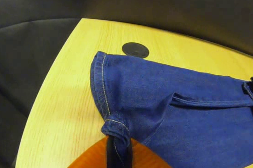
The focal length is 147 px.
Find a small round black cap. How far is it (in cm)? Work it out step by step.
Pixel: (135, 49)
Opposite edges: (122, 47), (149, 52)
Size in the image = √((149 − 122)² + (52 − 47)²) = 27 px
Real size ≈ 5.6 cm
Depth = focal length × real size / size in the image = 147 × 5.6 / 27 = 30.5 cm
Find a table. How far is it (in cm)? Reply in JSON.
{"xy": [59, 128], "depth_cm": 15.2}
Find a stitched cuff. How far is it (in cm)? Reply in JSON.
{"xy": [117, 128], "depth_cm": 13.7}
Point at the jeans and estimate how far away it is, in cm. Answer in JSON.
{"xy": [197, 119], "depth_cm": 18.0}
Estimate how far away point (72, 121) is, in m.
0.16
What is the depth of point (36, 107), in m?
0.17
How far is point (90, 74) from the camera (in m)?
0.21
